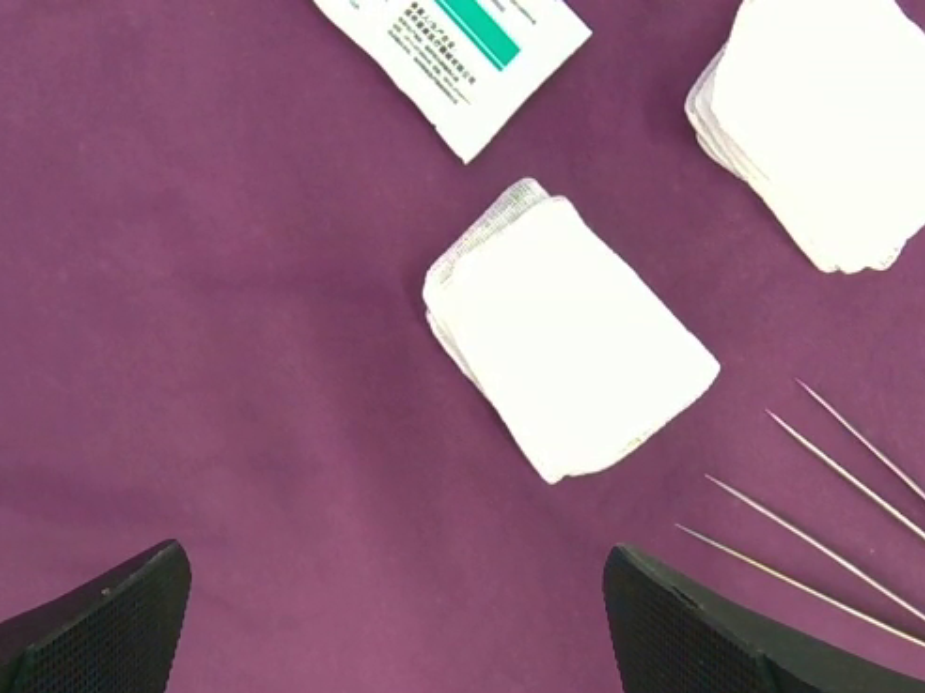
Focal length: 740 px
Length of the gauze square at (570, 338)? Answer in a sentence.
Taking its longest dimension, the gauze square at (570, 338) measures about 7 centimetres.
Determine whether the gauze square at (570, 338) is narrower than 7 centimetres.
Yes.
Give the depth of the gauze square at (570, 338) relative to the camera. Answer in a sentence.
The scene depth at the gauze square at (570, 338) is 19 centimetres.
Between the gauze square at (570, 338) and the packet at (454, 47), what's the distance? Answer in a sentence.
The real-world distance between the gauze square at (570, 338) and the packet at (454, 47) is approximately 9 centimetres.
